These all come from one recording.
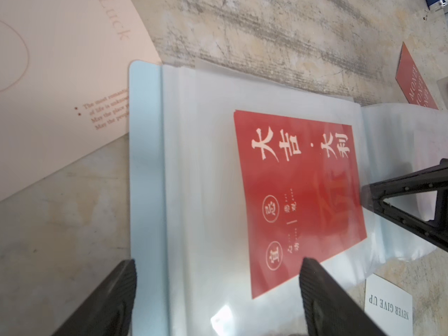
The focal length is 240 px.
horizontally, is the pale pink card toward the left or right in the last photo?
Left.

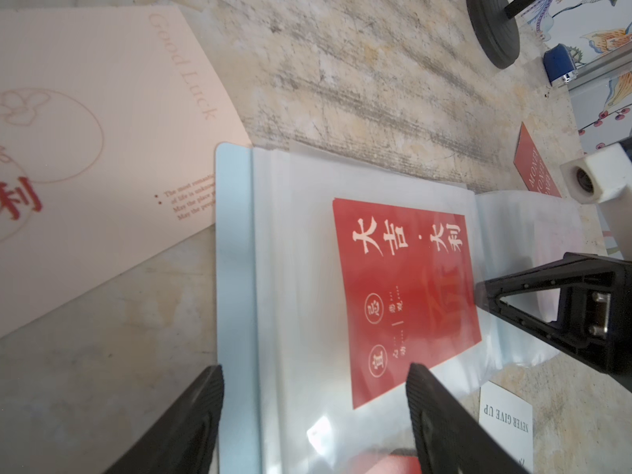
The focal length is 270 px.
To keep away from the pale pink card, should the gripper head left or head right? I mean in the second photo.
Right.

